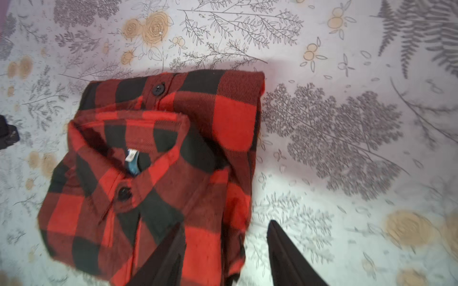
**Question:** For this frame, decide whether the end effector is aligned with the shirt seen at (x=186, y=117) to within 3 cm. Write 1 for yes and 0 for no.
**Answer:** 0

**Question:** What forward distance along the gripper's axis separates the fingertips from the shirt seen at (x=186, y=117)? No need to be exact.
**Answer:** 5 cm

